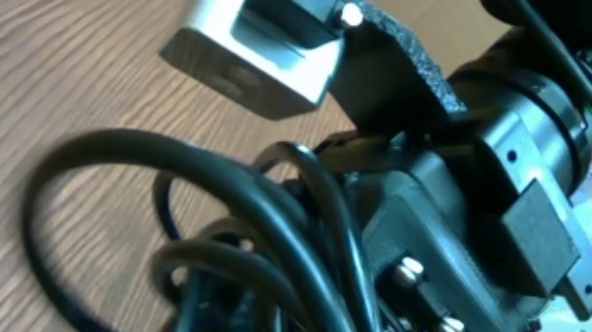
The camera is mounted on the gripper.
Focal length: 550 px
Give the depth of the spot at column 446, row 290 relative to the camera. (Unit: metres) 0.131 m.
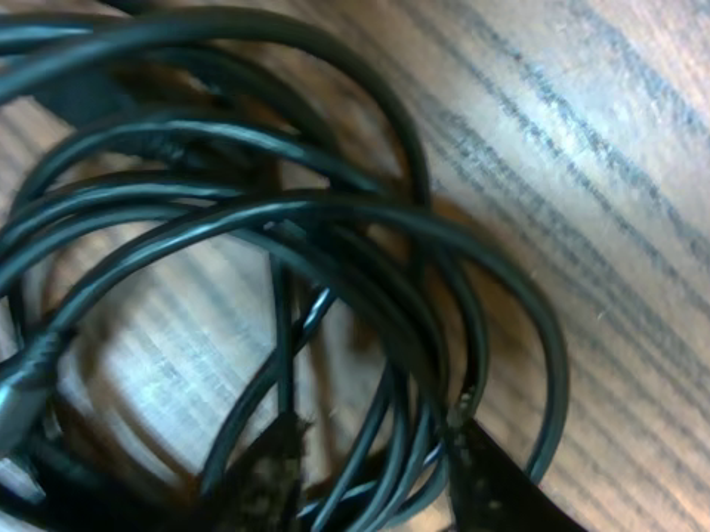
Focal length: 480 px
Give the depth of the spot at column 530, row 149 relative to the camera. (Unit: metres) 0.100 m.
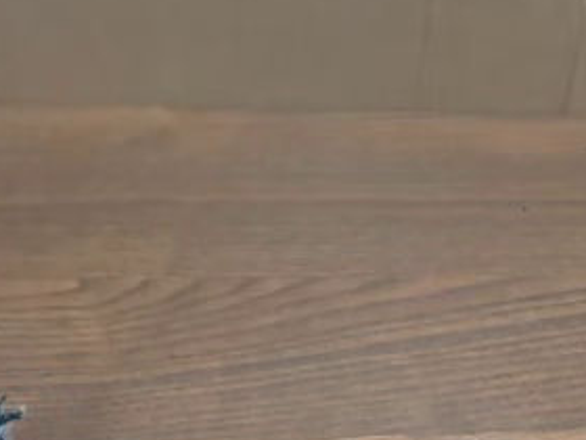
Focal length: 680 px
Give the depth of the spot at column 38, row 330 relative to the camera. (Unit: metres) 0.366 m.
